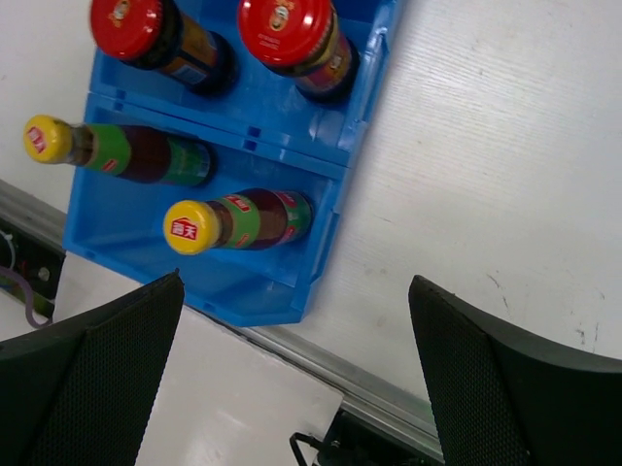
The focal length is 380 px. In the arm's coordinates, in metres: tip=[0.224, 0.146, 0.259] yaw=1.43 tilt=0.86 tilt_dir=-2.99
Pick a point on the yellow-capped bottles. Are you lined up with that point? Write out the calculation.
Yellow-capped bottles: at (237, 221)
Spot straight below the gripper: (383, 237)
Offset right in the image ≈ -0.076 m
Offset up in the image ≈ 0.019 m
Image right, in the arm's axes = (cos(yaw), sin(yaw)) = (cos(1.43), sin(1.43)) = (0.140, 0.990)
Image up, in the arm's axes = (-sin(yaw), cos(yaw)) = (-0.990, 0.140)
Move = offset right × image right + offset up × image up = -0.076 × (0.140, 0.990) + 0.019 × (-0.990, 0.140) = (-0.029, -0.073) m
Goal = tip + move = (0.224, 0.146) + (-0.029, -0.073) = (0.195, 0.073) m
Distance to move = √((-0.029)² + (-0.073)²) = 0.079 m
Lined up (within 0.02 m)? 0.079 ≥ 0.02, so no
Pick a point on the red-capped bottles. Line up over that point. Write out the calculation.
Red-capped bottles: at (285, 29)
Spot straight below the gripper: (383, 237)
Offset right in the image ≈ -0.048 m
Offset up in the image ≈ 0.149 m
Image right, in the arm's axes = (cos(yaw), sin(yaw)) = (cos(1.43), sin(1.43)) = (0.140, 0.990)
Image up, in the arm's axes = (-sin(yaw), cos(yaw)) = (-0.990, 0.140)
Move = offset right × image right + offset up × image up = -0.048 × (0.140, 0.990) + 0.149 × (-0.990, 0.140) = (-0.154, -0.027) m
Goal = tip + move = (0.224, 0.146) + (-0.154, -0.027) = (0.070, 0.119) m
Distance to move = √((-0.154)² + (-0.027)²) = 0.156 m
Lined up to begin with (within 0.02 m)? 0.156 ≥ 0.02, so no
